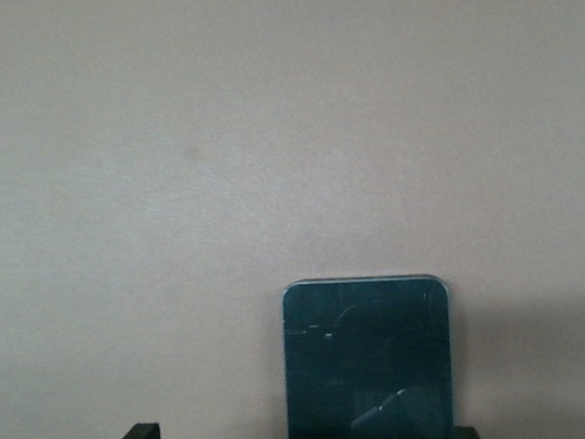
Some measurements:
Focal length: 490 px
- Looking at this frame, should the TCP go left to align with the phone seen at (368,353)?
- no
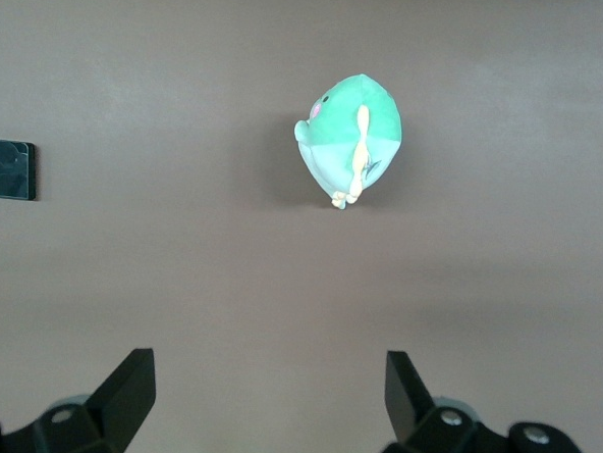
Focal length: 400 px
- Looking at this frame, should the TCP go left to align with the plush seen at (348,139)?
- no
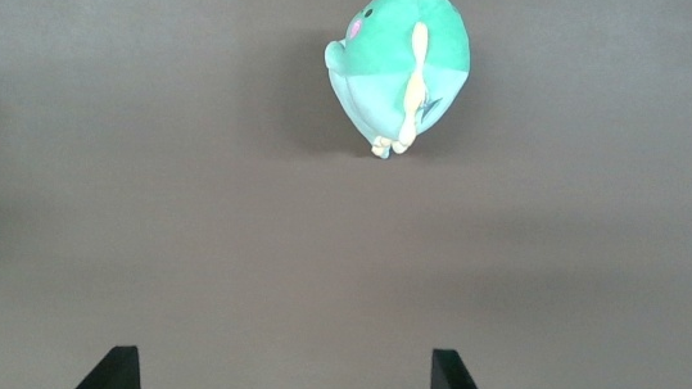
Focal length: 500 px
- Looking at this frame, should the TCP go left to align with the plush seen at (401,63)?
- no
